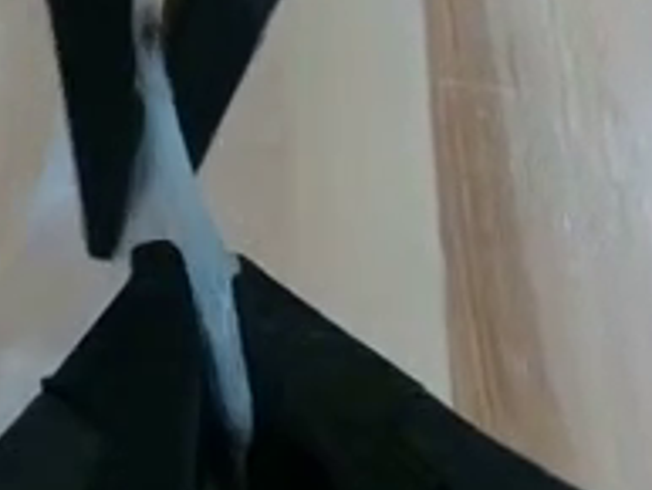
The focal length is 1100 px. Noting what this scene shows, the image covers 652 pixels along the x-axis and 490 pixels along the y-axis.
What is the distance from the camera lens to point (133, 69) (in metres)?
0.137

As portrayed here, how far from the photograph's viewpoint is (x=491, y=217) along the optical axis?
0.341 metres

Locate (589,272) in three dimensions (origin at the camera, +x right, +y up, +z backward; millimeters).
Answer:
(75, -7, -345)

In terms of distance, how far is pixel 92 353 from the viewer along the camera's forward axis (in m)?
0.080

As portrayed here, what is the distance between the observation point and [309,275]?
1.015 ft

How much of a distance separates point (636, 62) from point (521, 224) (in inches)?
3.43

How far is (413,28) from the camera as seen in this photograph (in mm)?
362

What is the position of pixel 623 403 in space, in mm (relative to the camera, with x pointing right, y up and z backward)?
(79, -42, -329)

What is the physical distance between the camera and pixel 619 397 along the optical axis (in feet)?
1.080

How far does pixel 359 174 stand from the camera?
33.0cm

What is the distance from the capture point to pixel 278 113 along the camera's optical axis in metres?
0.329

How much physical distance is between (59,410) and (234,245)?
9.25 inches

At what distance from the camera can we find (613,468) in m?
0.319

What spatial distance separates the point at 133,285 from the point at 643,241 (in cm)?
28.4

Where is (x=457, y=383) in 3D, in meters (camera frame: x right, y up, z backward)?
(0.033, -0.036, -0.312)
